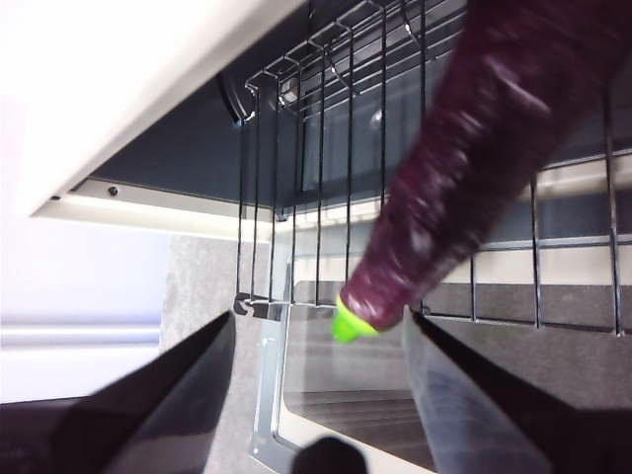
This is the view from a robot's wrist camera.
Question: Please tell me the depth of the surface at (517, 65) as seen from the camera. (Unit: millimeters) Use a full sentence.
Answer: The camera is separated from the surface at (517, 65) by 117 mm.

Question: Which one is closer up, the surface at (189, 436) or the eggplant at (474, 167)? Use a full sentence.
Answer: Between the eggplant at (474, 167) and the surface at (189, 436), the nearer to the camera turns out to be the surface at (189, 436).

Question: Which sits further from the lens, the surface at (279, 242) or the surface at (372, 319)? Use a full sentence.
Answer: From the camera's viewpoint, the farther of the surface at (372, 319) and the surface at (279, 242) is the surface at (279, 242).

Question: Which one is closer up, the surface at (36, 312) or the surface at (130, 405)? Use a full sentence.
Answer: Weighing the surface at (36, 312) against the surface at (130, 405) for camera distance, the nearer is the surface at (130, 405).

